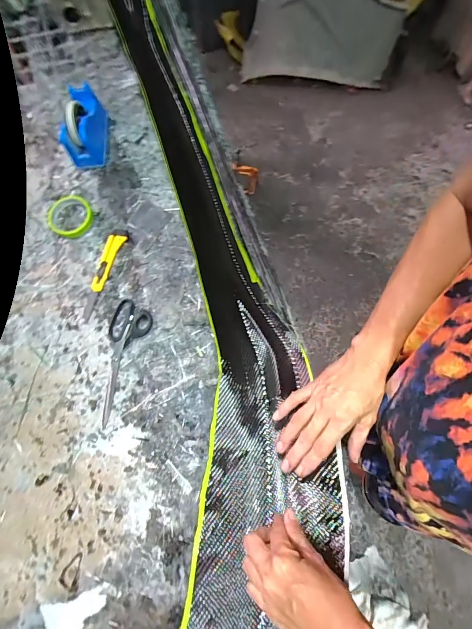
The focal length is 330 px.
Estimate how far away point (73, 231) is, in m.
0.718
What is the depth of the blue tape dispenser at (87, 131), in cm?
75.5
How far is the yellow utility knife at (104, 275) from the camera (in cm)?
69.9
